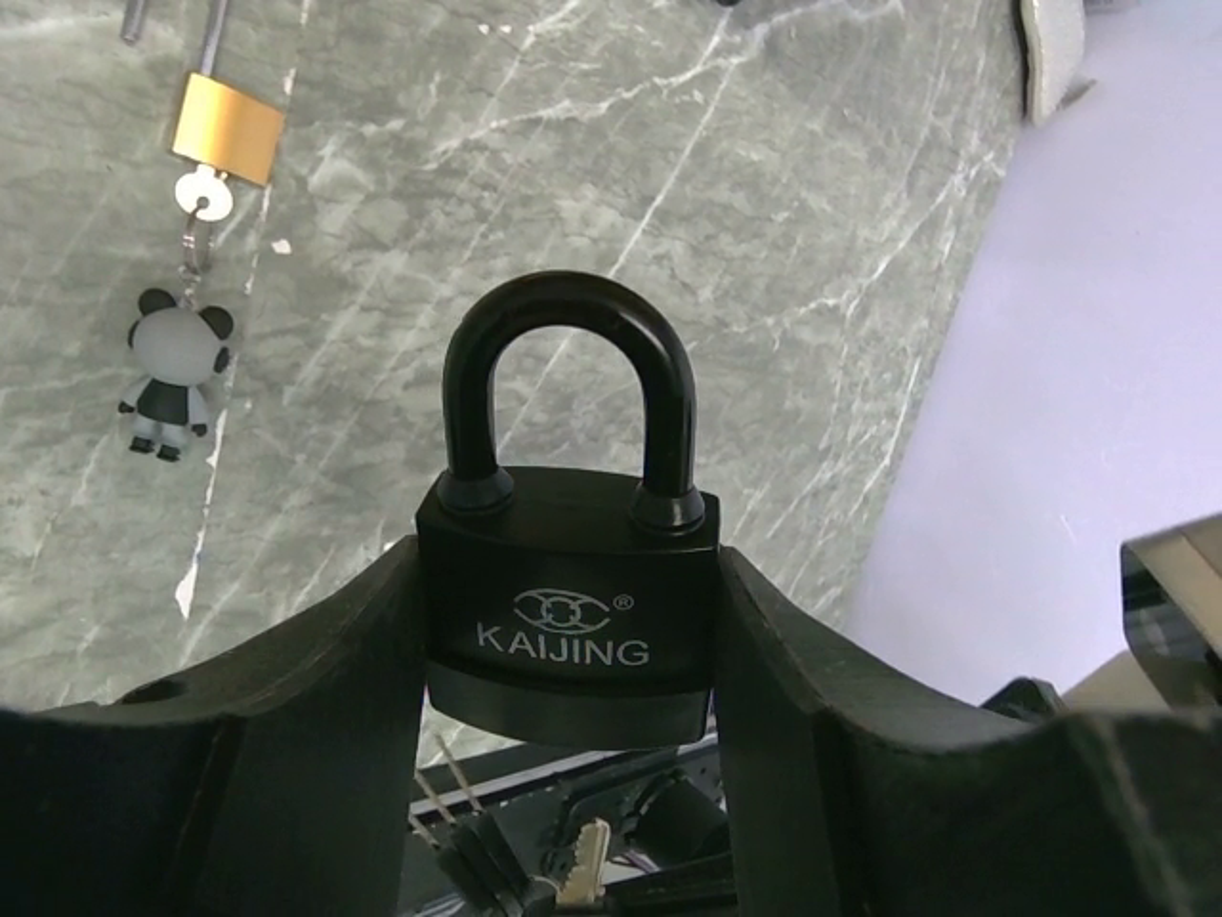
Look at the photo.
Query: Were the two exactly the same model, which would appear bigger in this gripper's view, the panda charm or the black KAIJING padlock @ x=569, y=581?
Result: the black KAIJING padlock
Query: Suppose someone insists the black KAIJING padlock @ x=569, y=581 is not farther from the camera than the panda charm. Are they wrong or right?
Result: right
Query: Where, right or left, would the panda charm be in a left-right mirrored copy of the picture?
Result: right
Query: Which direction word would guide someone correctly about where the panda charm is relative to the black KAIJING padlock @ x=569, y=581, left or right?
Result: left
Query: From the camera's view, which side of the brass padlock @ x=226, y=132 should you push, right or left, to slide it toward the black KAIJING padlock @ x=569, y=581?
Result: left
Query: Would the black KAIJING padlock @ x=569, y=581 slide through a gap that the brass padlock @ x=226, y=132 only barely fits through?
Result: no
